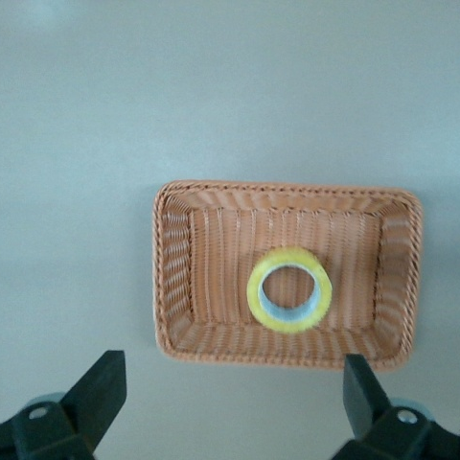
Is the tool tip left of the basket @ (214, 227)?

No

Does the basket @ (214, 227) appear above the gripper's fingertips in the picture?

Yes

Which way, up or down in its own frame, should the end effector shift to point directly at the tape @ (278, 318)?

Down

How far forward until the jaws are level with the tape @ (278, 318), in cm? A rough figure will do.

Around 34 cm

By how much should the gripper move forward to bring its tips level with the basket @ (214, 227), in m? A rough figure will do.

Around 0.38 m

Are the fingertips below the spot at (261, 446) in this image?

No

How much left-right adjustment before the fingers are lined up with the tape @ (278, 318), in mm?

Right 37 mm

